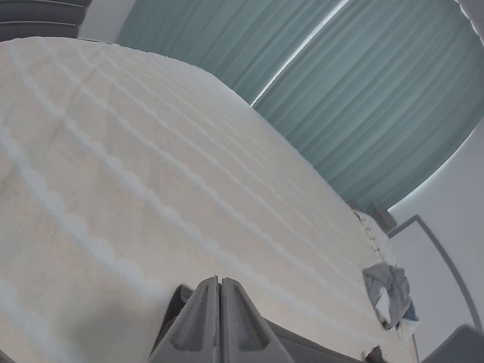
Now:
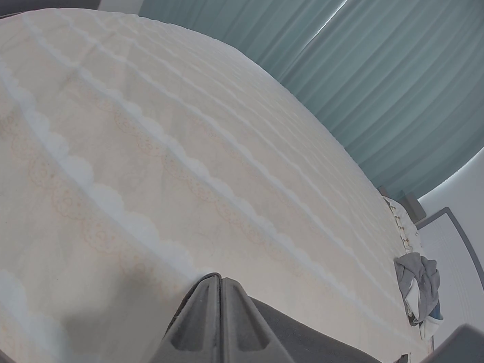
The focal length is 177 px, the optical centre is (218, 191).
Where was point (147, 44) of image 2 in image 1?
[126, 81]
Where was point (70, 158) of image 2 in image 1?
[68, 215]
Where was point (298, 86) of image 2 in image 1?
[270, 109]
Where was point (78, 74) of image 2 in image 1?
[64, 124]
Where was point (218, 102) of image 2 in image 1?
[191, 143]
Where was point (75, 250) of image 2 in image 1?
[82, 290]
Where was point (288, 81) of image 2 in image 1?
[261, 105]
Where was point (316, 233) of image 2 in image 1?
[276, 259]
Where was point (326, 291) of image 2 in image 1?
[284, 309]
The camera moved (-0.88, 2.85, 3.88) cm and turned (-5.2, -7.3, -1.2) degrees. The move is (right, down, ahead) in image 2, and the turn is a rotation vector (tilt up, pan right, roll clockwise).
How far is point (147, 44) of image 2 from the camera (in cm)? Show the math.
Same point in image 1: (126, 81)
Lens distortion: too large to triangulate
Depth by eye ≈ 27.6 cm
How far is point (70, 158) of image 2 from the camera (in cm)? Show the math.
Same point in image 1: (68, 215)
Lens distortion: too large to triangulate
Depth by eye ≈ 9.8 cm
